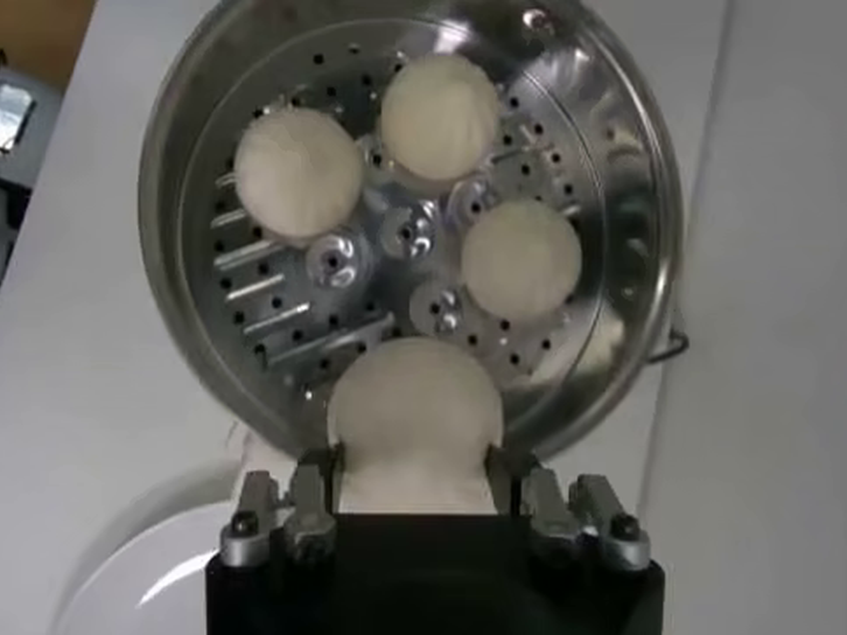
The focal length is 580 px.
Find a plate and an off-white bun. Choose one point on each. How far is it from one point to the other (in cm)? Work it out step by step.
Plate: at (139, 604), depth ≈ 45.1 cm
Off-white bun: at (441, 97), depth ≈ 34.3 cm
Gap across the image ≈ 41.9 cm
Depth gap = 45.1 − 34.3 = 10.8 cm
Straight-line distance = √(gap across the image² + depth gap²) = √(41.9² + 10.8²) = 43.3 cm
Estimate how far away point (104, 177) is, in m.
0.493
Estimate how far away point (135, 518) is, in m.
0.473
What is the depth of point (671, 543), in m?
0.546
